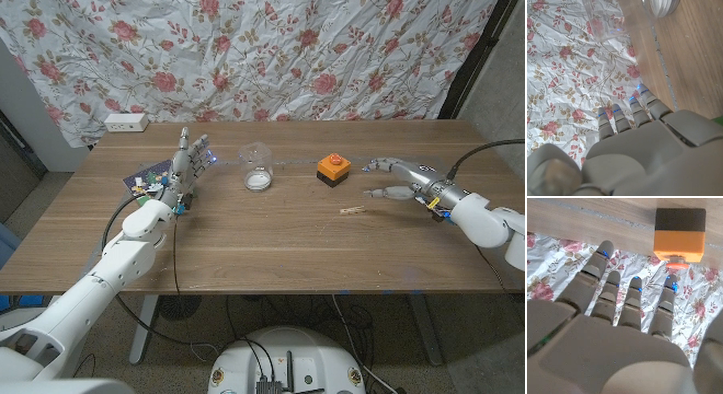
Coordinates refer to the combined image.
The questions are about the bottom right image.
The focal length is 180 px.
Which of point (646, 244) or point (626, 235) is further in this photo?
point (646, 244)

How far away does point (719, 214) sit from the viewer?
250 mm

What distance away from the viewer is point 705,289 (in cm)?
73.0

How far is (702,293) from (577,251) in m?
0.509

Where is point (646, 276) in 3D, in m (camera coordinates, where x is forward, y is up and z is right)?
(0.656, 0.068, 0.082)

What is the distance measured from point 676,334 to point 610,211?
52.3 cm

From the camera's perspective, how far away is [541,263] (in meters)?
0.554

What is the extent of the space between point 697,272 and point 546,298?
21.68 inches

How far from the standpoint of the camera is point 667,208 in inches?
10.13

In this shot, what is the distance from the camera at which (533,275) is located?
21.70 inches

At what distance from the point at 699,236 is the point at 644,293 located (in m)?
0.420

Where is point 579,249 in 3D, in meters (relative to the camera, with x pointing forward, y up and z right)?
(0.578, 0.134, -0.133)

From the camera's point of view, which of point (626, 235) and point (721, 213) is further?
point (626, 235)

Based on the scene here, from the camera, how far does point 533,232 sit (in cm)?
53.5

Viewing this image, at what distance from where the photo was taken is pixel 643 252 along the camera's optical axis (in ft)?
1.931

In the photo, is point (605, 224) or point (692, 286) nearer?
point (605, 224)

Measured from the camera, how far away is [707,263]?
651 mm
